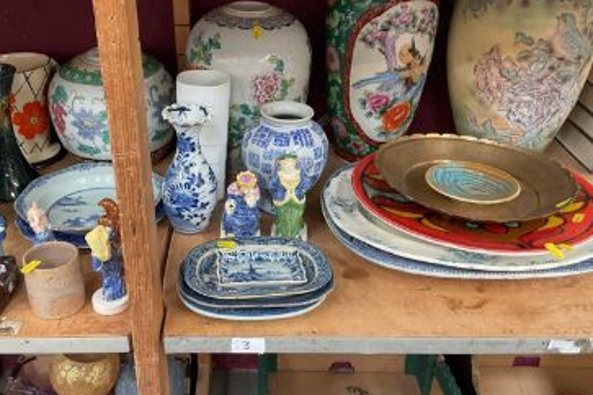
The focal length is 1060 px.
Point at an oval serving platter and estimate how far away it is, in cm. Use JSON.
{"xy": [479, 275], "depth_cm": 167.6}
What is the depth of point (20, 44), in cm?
215.9
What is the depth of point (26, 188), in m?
1.91
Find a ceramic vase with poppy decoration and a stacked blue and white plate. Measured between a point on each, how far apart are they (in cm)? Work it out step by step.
Ceramic vase with poppy decoration: at (378, 48), depth: about 190.8 cm
Stacked blue and white plate: at (254, 278), depth: about 168.1 cm
Offset across the image: about 45.1 cm
Depth offset = 190.8 - 168.1 = 22.7 cm
Total distance = sqrt(offset across the image^2 + depth offset^2) = sqrt(45.1^2 + 22.7^2) = 50.5 cm
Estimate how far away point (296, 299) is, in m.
1.63
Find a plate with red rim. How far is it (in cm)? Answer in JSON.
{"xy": [481, 232], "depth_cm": 173.1}
